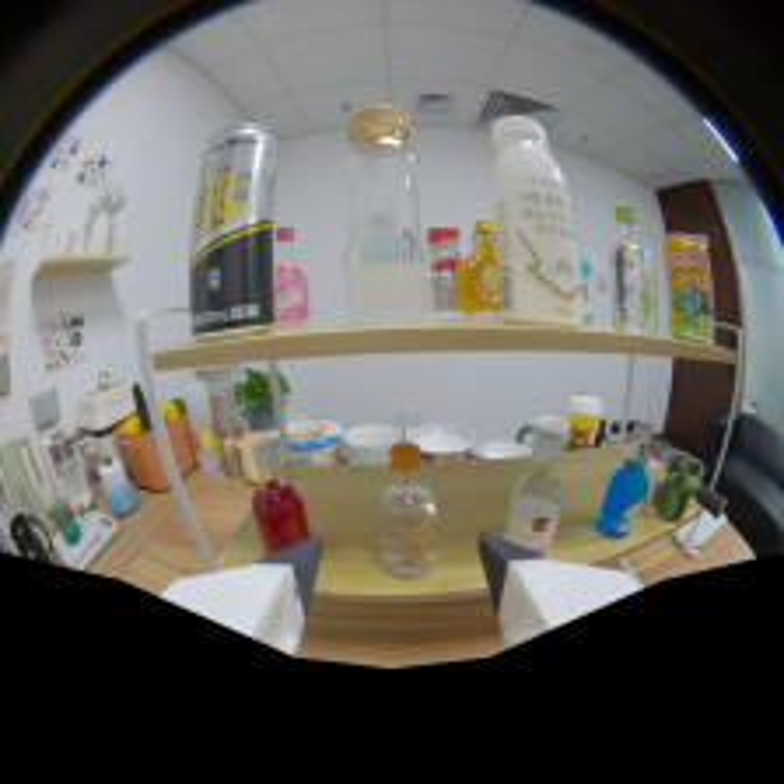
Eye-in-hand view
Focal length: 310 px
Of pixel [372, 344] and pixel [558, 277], pixel [372, 344] is lower.
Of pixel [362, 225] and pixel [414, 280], pixel [414, 280] is lower.
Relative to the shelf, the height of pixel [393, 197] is 241 mm.
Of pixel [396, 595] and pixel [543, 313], pixel [543, 313] is higher.
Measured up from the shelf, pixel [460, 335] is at 166 mm.
